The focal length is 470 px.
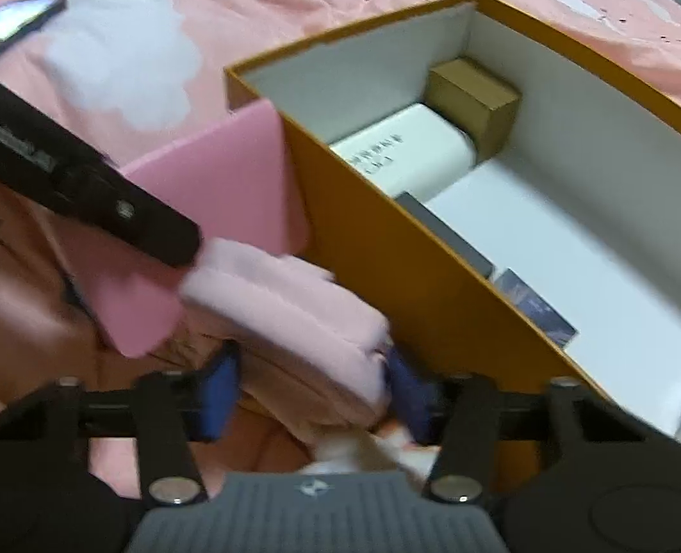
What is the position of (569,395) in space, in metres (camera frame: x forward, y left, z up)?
(0.086, -0.046, -0.024)

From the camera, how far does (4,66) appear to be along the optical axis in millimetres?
197

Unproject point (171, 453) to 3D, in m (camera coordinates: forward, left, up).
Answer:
(0.067, 0.025, -0.028)

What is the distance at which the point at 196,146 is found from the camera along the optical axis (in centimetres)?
17.1

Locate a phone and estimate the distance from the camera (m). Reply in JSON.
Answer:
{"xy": [4, 23], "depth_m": 0.224}

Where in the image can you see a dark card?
[536,311]

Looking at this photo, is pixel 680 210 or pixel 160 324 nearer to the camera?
pixel 160 324

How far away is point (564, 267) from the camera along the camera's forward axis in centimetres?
30.0

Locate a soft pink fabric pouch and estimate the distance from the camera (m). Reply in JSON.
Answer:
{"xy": [293, 311], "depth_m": 0.127}

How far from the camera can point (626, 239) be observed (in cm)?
31.2

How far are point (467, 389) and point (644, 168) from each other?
271mm

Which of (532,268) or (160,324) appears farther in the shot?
(532,268)

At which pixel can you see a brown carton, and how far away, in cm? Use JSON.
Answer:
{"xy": [475, 101], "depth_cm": 30.8}

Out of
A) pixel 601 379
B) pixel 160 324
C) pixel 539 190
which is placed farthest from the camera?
pixel 539 190

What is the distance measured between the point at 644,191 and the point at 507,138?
119 millimetres

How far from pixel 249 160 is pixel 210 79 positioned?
0.116 metres

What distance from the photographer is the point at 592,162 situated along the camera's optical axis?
1.008 ft

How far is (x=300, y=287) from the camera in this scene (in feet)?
0.434

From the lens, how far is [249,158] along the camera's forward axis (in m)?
0.187

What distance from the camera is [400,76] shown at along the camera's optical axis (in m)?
0.311

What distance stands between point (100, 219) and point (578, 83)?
30.3 cm

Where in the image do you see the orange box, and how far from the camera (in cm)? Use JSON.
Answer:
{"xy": [389, 267], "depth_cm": 18.6}

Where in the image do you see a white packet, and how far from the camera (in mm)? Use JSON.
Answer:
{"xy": [407, 155], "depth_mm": 313}
